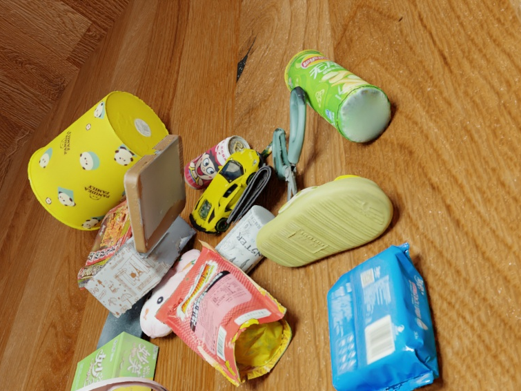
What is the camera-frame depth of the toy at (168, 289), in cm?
99.8
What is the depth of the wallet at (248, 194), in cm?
91.5
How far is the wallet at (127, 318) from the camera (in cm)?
107.4
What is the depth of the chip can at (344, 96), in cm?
85.0
